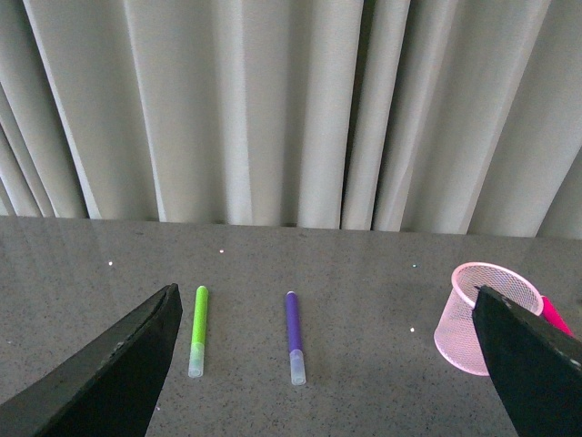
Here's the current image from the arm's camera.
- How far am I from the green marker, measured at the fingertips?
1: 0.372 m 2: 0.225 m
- 1
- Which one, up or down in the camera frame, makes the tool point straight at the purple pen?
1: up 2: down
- 2
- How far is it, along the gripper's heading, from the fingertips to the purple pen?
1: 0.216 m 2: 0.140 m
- 1
